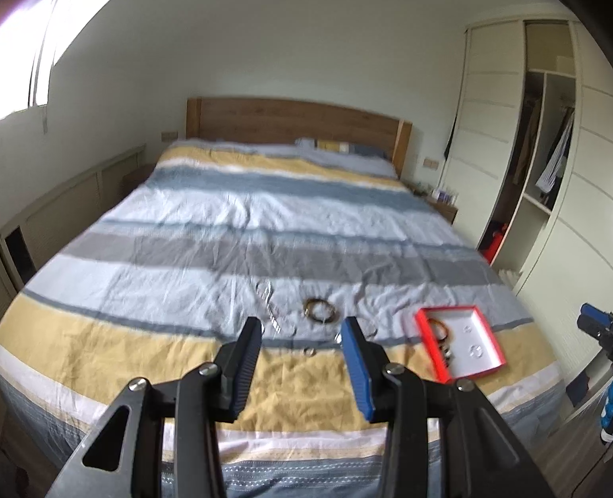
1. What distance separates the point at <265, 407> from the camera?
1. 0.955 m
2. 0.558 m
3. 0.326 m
3
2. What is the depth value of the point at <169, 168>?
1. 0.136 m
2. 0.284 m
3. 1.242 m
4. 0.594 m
3
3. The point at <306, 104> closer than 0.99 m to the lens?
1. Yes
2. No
2
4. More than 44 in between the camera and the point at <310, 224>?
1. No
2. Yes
1
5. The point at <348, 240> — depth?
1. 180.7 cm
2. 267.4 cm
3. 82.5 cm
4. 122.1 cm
3
